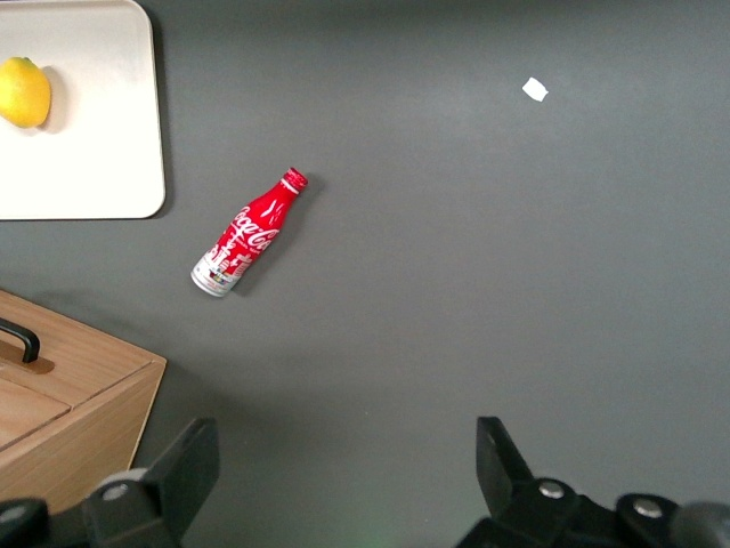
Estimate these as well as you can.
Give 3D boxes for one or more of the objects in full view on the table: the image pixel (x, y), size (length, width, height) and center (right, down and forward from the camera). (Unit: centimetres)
red Coca-Cola bottle: [254, 227]; [18.4, 4.9, 5.6]; [-13.7, -5.0, 54.9] cm

